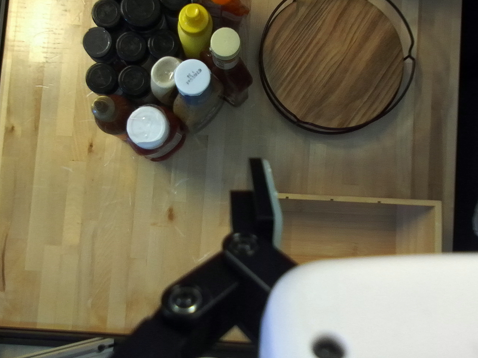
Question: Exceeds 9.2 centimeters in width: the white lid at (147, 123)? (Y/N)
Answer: N

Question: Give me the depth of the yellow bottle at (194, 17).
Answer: 49.9 centimeters

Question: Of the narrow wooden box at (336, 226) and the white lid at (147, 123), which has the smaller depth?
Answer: the white lid

